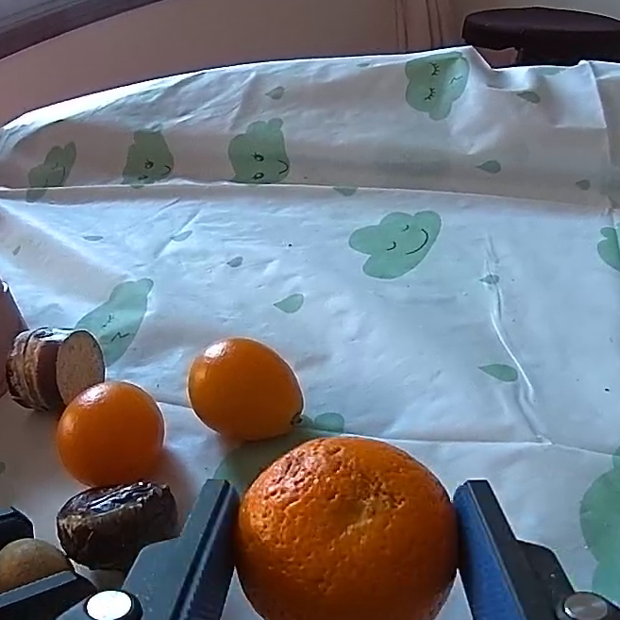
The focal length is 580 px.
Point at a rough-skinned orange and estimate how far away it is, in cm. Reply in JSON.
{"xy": [343, 527], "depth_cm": 9.9}
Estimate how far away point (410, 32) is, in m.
2.068
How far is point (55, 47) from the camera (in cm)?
109.5
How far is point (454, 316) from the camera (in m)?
0.232
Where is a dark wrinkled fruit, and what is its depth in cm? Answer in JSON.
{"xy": [23, 561], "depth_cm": 13.0}
